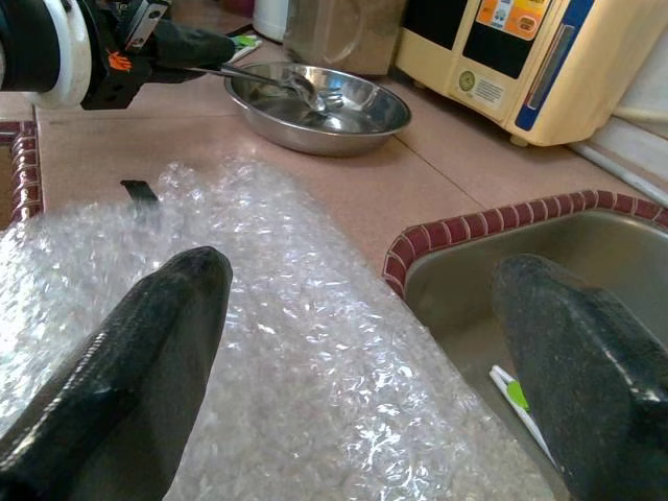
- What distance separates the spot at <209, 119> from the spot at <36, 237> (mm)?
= 199
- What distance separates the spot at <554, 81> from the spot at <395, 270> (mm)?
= 248
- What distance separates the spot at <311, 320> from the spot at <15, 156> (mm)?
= 245
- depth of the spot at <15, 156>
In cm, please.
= 27
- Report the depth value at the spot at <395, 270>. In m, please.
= 0.25
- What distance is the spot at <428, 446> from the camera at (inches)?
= 5
